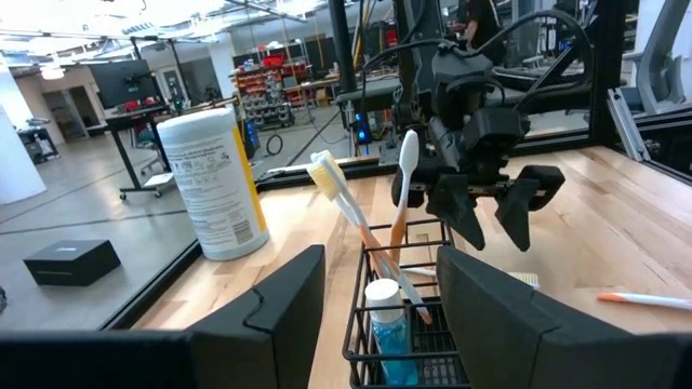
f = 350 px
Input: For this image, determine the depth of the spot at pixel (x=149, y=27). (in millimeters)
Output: Looks like 4149 millimeters.
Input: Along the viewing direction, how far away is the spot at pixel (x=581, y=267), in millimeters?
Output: 364 millimeters or so.
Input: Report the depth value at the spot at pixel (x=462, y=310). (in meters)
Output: About 0.087 meters.
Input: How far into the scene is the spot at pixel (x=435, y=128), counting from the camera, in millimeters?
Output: Close to 367 millimeters.
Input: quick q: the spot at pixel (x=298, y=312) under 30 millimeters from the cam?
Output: no
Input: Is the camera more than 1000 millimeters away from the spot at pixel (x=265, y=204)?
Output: no
